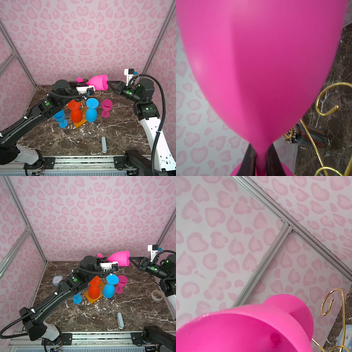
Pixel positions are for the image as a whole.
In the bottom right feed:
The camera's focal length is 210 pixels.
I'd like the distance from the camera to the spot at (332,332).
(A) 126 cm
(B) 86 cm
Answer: B
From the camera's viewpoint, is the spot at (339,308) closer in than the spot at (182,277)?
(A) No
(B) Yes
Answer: A
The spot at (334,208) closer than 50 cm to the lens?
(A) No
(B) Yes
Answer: A
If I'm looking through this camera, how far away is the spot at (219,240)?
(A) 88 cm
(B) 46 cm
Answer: A
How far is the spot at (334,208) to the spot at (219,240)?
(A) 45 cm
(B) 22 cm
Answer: A
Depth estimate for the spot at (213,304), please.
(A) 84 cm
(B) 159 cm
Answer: A
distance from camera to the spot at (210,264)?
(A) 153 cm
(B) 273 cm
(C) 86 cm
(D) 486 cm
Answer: C
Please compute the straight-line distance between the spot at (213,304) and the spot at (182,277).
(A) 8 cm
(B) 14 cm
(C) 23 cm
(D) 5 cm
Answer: B
